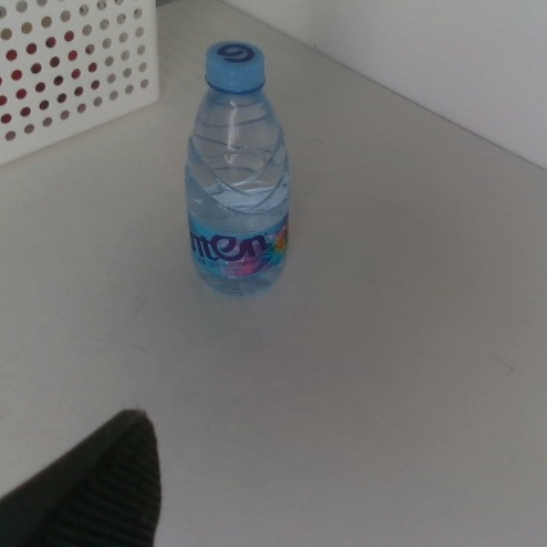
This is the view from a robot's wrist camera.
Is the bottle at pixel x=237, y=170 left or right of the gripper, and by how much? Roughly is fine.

My estimate is 6 cm left.

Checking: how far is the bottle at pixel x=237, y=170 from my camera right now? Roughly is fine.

The camera is 40 cm from the bottle at pixel x=237, y=170.

